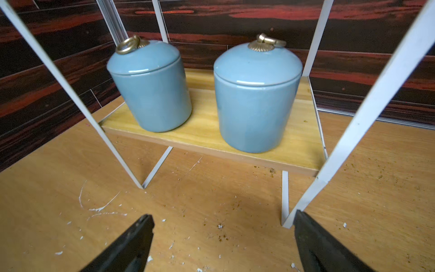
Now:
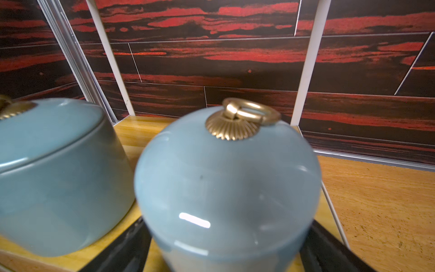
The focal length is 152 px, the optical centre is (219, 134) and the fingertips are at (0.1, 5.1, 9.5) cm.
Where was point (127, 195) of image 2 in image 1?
[186, 109]
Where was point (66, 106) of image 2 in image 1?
[163, 44]
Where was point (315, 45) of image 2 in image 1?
[330, 0]
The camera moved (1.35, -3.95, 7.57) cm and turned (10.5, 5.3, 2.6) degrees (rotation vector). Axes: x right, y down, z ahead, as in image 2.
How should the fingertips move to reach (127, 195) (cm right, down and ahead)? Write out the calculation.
In image 1: (186, 109)
Lens distortion: small, but non-square pixels can throw off triangulation
Estimated depth ≈ 12.2 cm
Right of the camera ≈ -7.5 cm
Down from the camera ≈ 4.6 cm
Offset = (right, down, depth) - fingertips = (-7.5, 4.6, 12.2) - (0.1, 5.1, 9.5) = (-7.6, -0.5, 2.7) cm
Between the fingers? no
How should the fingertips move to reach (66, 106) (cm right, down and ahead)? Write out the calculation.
In image 1: (163, 44)
Lens distortion: small
With the camera's turn undone = (163, 44) rotated by (-10.5, -5.3, -2.6) degrees = (149, 78)
Disparity in x = 149 - 66 = 83 px
Pixels from centre = 149 - 219 = -70 px
Depth = (focal length · move right - pixels from centre · move ahead) / disparity = (152 · 1.35 - (-70) · 7.57) / 83 = (205.2 - (-529.9)) / 83 = 735.1 / 83 = 8.9 cm
Right of the camera = (x - centre x) · depth / focal length = (66 - 219) · 8.9 / 152 = -9.0 cm
Down from the camera = (y - centre y) · depth / focal length = (106 - 134) · 8.9 / 152 = -1.6 cm
Offset = (right, down, depth) - fingertips = (-9.0, -1.6, 8.9) - (0.1, 5.1, 9.5) = (-9.1, -6.7, -0.6) cm
Between the fingers? no
